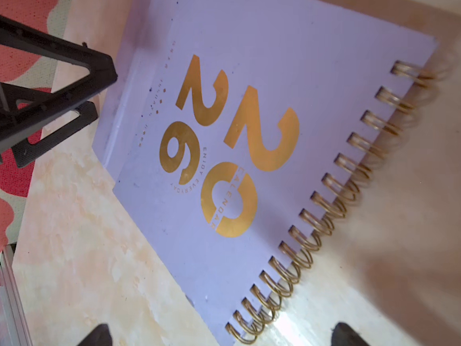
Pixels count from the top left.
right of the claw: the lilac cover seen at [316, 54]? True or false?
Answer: true
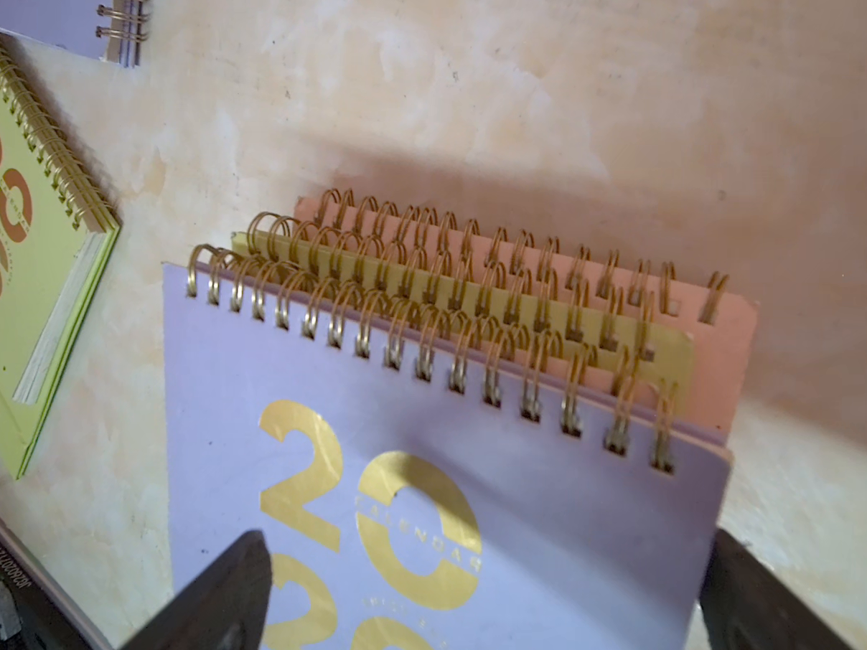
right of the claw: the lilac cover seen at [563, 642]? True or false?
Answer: true
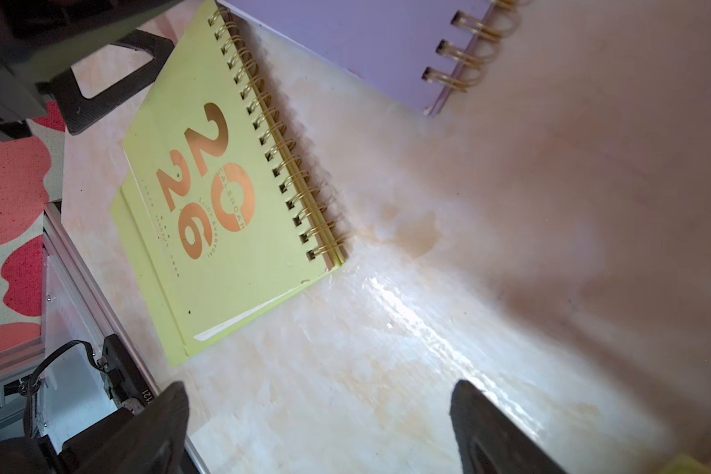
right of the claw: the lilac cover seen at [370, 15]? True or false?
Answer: true
